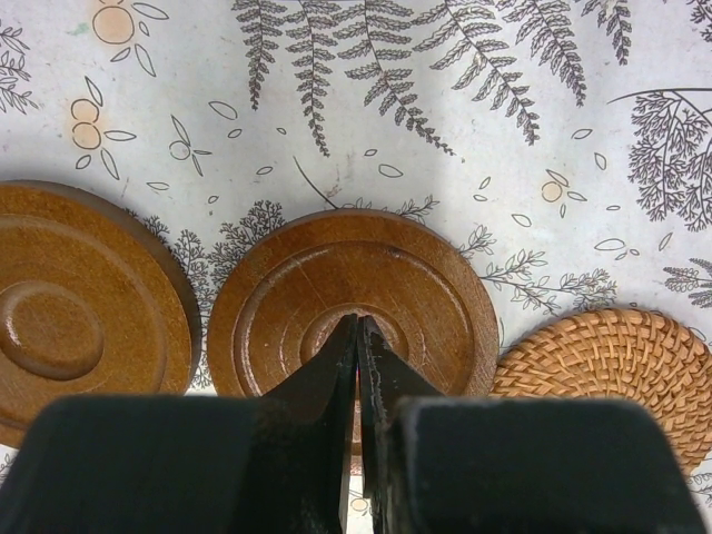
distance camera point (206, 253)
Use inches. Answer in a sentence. Looking through the camera, point (206, 253) is about 6.3 in away.
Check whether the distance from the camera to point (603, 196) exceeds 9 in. no
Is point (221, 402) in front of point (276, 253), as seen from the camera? yes
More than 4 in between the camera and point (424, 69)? yes
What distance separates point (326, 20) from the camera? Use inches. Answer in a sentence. From the lens, point (326, 20) is about 5.4 in away.
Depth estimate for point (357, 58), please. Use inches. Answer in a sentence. Measured from the camera, point (357, 58) is 5.5 in away.
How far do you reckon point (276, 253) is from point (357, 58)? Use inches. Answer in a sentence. Measured point to point, point (276, 253) and point (357, 58) are 2.7 in apart.
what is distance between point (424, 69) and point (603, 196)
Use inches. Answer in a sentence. As the crow flies, point (424, 69) to point (603, 196) is 3.1 in.
